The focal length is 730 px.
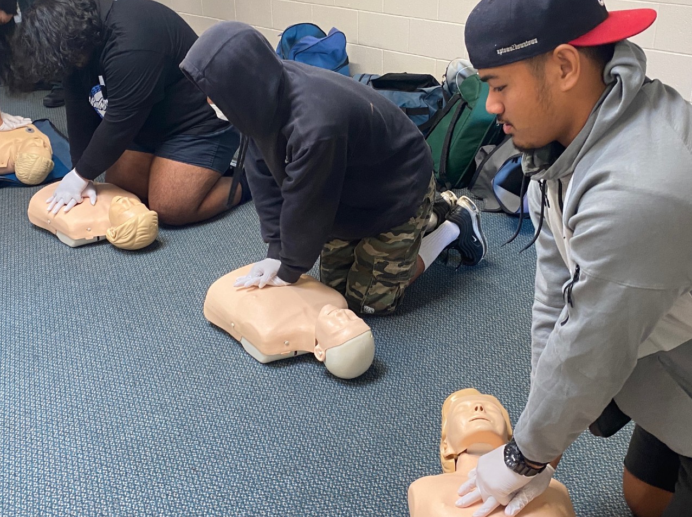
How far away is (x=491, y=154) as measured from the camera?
9.54 feet

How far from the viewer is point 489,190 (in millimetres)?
2943

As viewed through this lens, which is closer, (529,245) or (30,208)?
(529,245)

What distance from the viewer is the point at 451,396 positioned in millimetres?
1605

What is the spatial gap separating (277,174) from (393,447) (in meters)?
0.77

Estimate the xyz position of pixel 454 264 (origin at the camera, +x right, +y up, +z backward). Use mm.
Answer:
(371, -20, -2500)

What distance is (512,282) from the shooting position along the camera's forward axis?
2.40 meters

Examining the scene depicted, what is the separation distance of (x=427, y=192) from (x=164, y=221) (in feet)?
3.64

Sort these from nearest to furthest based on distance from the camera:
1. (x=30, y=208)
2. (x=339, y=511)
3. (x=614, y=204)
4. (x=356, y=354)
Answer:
(x=614, y=204), (x=339, y=511), (x=356, y=354), (x=30, y=208)

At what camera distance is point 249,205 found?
3.01 m

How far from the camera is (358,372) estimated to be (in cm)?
190

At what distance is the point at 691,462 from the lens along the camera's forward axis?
1.18 m

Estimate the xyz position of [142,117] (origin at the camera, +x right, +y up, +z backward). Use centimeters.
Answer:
(-71, 49, -259)

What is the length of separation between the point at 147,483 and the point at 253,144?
39.0 inches

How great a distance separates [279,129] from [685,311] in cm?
113

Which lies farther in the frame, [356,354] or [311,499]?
[356,354]

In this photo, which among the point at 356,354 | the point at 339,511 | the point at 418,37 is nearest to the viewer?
the point at 339,511

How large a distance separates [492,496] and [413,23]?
262cm

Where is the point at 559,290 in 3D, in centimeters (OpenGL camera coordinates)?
(37, -6, -125)

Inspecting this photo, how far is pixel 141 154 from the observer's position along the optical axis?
281cm

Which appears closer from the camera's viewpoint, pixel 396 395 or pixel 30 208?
pixel 396 395

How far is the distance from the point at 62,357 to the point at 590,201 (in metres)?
1.62

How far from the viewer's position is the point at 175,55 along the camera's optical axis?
2618 mm
